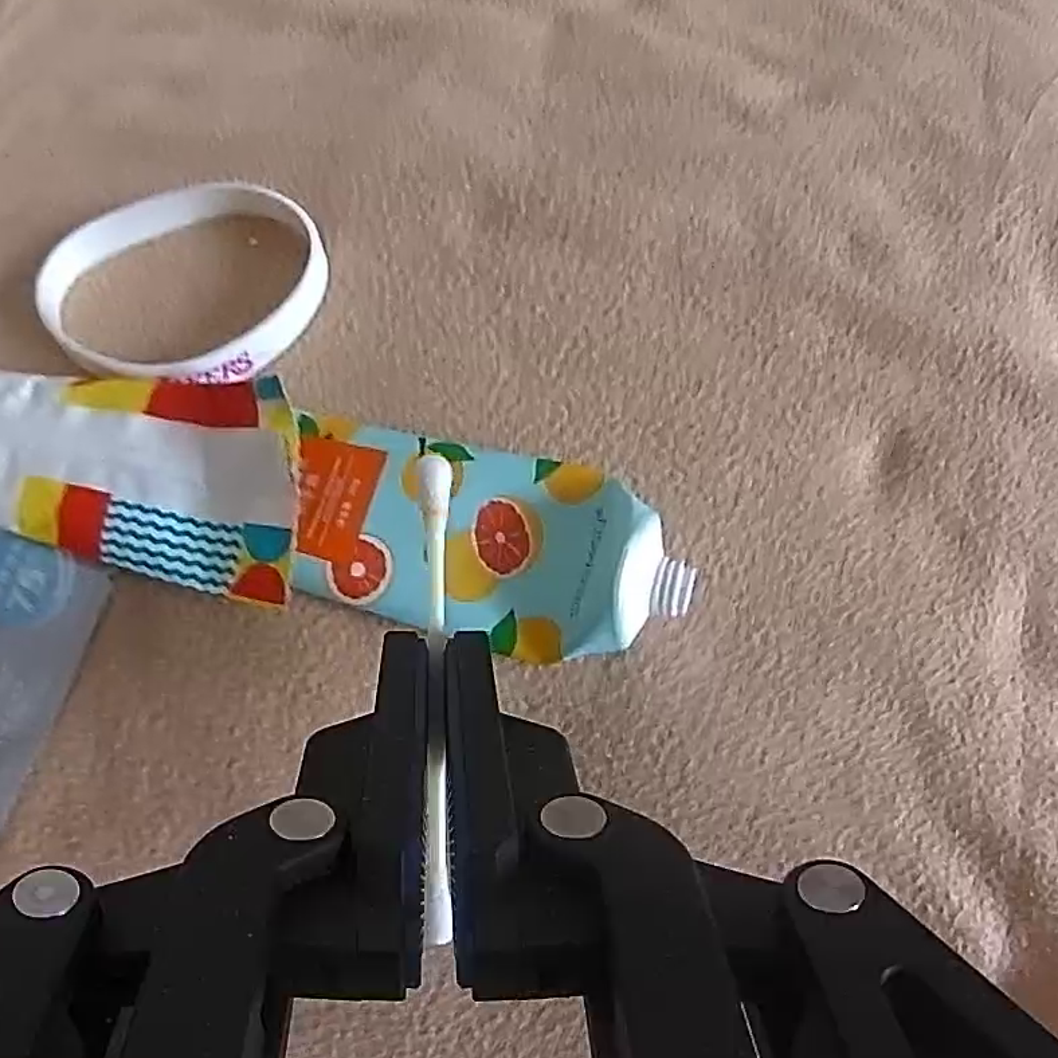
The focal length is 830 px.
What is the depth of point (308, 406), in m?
0.174
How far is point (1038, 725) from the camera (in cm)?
12.7
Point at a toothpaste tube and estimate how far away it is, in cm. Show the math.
Location: (559, 567)
Edges: (298, 513), (693, 589)
Size in pixels = sqrt((693 - 298)**2 + (589 - 513)**2) = 402 px
Actual size ~ 7.5 cm
Depth = focal length * actual size / size in pixels = 830 * 7.5 / 402 = 15.5 cm
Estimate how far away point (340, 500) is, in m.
0.153
